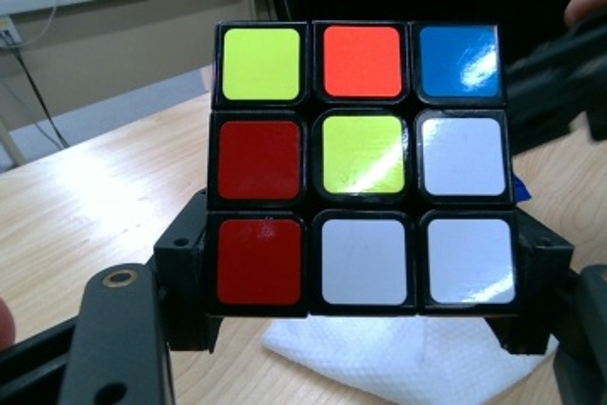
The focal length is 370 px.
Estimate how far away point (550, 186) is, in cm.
30.3
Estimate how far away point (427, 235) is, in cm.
7.0
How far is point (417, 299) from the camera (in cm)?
7.0
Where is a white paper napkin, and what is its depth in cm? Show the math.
Location: (417, 360)
Edges: (297, 361), (540, 361)
Size in pixels = 540 - 297 = 243 px
Real size: about 12.6 cm
Distance from the camera = focal length * real size / size in pixels = 370 * 12.6 / 243 = 19.2 cm
